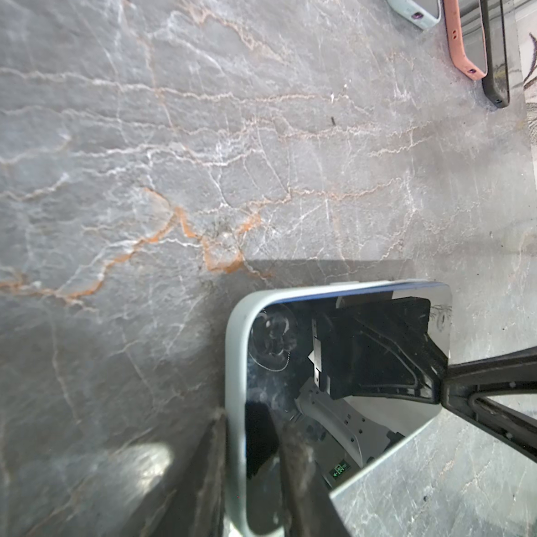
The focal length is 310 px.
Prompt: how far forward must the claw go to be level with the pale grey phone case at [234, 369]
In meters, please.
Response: 0.008

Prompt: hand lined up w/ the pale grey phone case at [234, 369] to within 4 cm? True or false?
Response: true

